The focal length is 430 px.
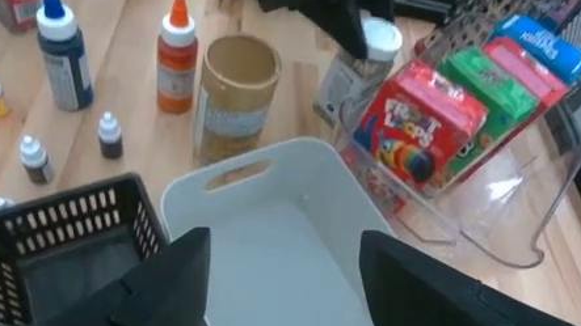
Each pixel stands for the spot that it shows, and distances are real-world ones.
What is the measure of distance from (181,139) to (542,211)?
0.38m

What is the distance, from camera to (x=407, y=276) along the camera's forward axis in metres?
0.08

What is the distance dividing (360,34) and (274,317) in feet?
0.77

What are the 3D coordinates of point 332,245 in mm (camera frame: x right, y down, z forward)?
(35, 70, 364)

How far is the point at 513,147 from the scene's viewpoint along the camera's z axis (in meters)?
0.51

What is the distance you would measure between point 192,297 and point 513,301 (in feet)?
0.19

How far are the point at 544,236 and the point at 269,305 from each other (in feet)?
0.98

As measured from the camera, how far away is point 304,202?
1.250 feet

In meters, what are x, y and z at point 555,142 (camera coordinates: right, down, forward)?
(0.313, -0.025, 0.531)

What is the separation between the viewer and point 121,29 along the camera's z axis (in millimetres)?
453

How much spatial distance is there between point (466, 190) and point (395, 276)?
1.305ft

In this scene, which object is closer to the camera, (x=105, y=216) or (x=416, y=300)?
(x=416, y=300)

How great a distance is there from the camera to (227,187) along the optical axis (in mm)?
325

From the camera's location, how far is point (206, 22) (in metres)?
0.49

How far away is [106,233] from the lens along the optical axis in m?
0.32

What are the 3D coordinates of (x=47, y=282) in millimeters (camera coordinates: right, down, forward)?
(-174, 86, 288)

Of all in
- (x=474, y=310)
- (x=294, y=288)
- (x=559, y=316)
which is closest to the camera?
(x=474, y=310)

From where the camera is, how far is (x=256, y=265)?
0.34 meters

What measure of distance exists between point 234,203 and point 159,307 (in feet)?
0.93

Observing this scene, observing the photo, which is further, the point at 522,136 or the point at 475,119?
the point at 522,136

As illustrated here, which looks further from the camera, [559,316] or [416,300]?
[559,316]

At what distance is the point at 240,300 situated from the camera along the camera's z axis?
12.59 inches

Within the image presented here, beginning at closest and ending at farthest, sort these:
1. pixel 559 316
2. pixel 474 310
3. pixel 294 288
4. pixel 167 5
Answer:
pixel 474 310 → pixel 294 288 → pixel 559 316 → pixel 167 5
